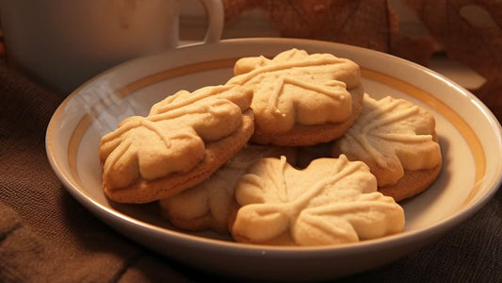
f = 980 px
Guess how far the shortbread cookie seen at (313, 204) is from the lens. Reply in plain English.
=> The estimated depth of the shortbread cookie seen at (313, 204) from the camera is 16.5 inches.
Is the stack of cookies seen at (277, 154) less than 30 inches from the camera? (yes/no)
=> yes
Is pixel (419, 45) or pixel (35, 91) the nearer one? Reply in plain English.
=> Between pixel (419, 45) and pixel (35, 91), the lens is nearest to pixel (35, 91).
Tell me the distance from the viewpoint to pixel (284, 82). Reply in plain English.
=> The distance between the lens and pixel (284, 82) is 18.8 inches.
